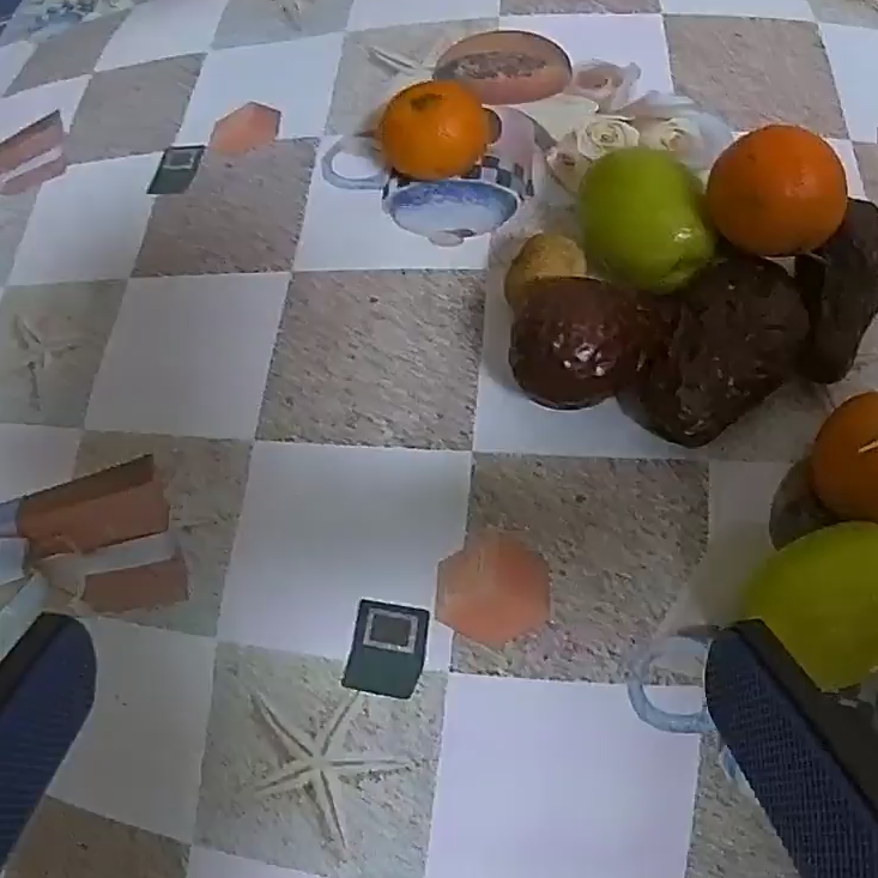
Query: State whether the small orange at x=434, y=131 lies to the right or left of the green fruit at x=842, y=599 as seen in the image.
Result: Left.
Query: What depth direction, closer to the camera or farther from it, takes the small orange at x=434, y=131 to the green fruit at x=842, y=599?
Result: Closer.
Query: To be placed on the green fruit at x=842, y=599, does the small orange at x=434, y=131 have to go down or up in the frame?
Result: Down.
